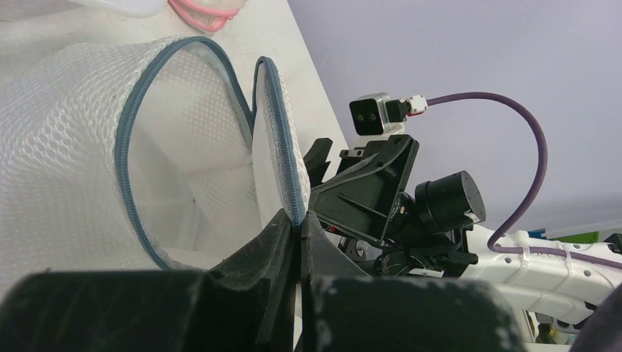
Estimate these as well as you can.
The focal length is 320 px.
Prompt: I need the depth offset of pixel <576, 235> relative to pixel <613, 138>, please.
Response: ~11.2 centimeters

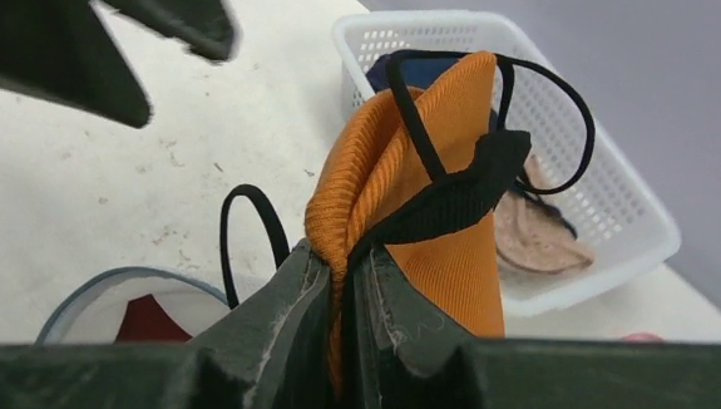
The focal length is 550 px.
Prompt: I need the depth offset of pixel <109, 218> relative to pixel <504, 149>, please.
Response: ~29.1 centimeters

